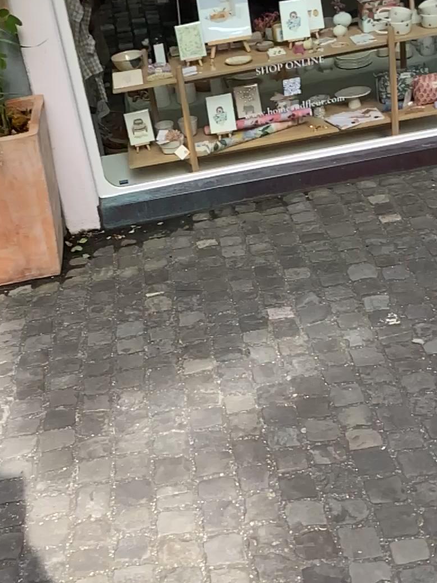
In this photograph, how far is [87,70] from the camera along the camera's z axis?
178 inches

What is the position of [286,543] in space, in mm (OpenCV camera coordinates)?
(153, 569, 2065)

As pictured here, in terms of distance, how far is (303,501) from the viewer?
2.19m

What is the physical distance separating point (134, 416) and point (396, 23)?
2.27 metres

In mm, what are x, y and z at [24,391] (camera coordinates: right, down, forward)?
(-602, 309, 2784)

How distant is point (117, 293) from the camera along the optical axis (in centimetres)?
330

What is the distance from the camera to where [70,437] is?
253 centimetres

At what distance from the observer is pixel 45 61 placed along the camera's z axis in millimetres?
4092

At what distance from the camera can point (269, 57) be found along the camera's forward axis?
3931 millimetres

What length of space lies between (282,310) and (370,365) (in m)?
0.44

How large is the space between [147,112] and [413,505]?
2556mm

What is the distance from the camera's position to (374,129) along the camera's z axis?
4.05m

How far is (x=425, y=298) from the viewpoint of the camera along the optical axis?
2.99 meters

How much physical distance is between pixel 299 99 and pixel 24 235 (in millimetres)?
1601

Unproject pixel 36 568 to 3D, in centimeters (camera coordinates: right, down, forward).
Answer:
(-42, 63, 207)

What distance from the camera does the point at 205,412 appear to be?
2552 millimetres
